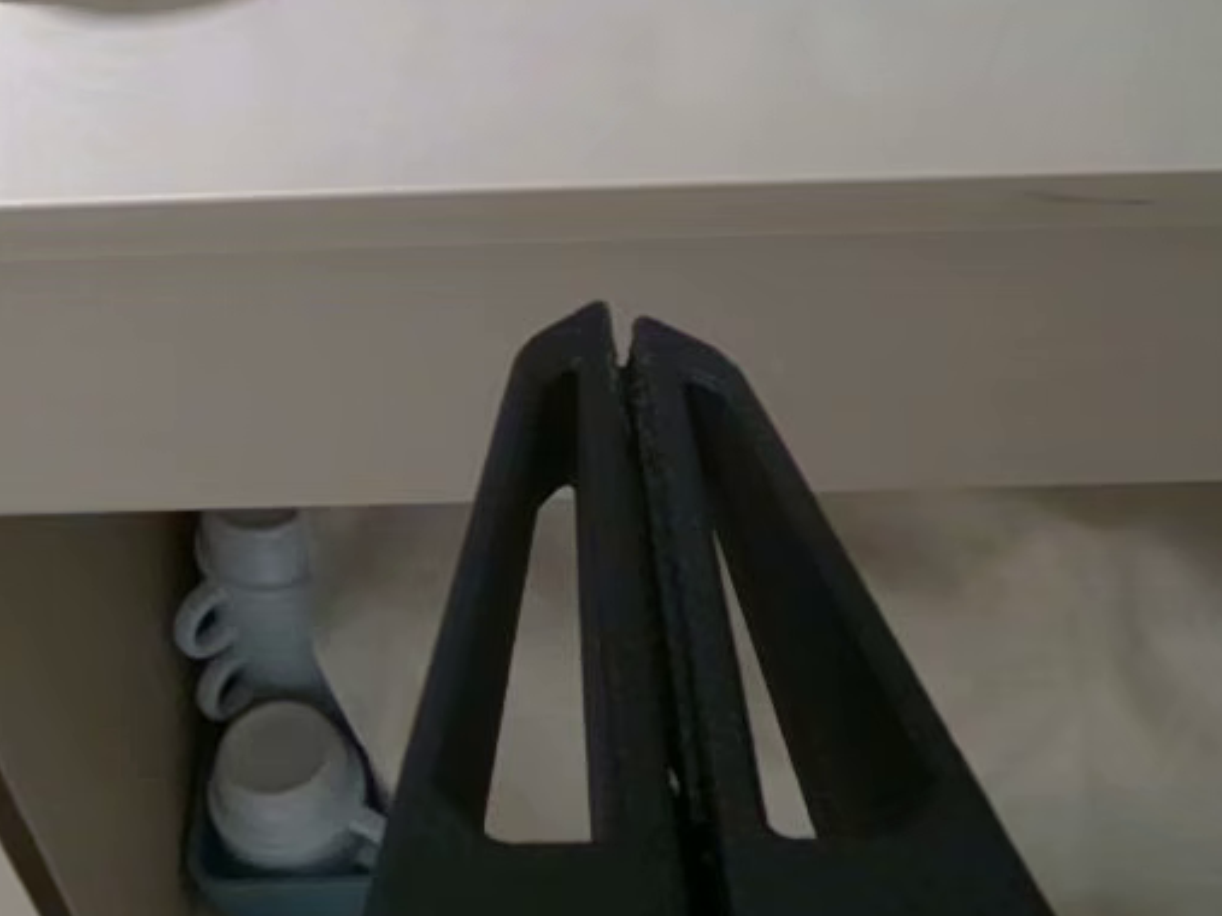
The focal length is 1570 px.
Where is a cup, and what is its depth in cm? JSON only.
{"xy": [297, 820], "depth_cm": 70.2}
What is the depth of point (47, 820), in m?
0.538
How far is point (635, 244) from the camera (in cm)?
33.5
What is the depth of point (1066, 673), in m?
0.621
